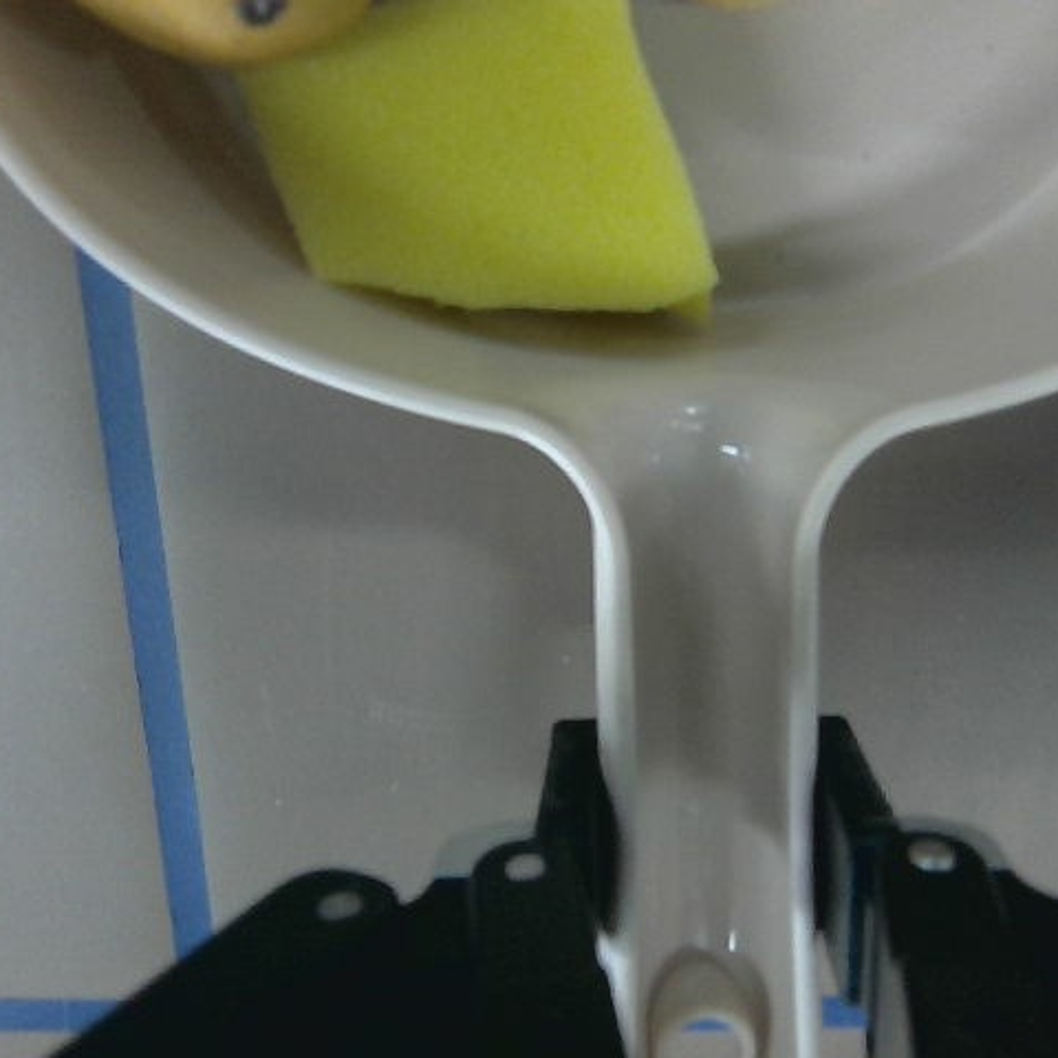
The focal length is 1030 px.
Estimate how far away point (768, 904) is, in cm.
15.1
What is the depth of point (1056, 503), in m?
0.226
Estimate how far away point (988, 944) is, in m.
0.092
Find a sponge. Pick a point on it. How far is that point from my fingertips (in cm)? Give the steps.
Where the fingertips would meet: pixel (702, 777), depth ≈ 15.9 cm
Sponge: pixel (503, 155), depth ≈ 18.3 cm
Ahead = object depth − fingertip depth = 18.3 − 15.9 = 2.4 cm
Right of the fingertips ≈ -3.4 cm
Down from the fingertips ≈ -10.5 cm
Straight-line distance = √(ahead² + right² + down²) = √(2.4² + (-3.4)² + (-10.5)²) = 11.3 cm
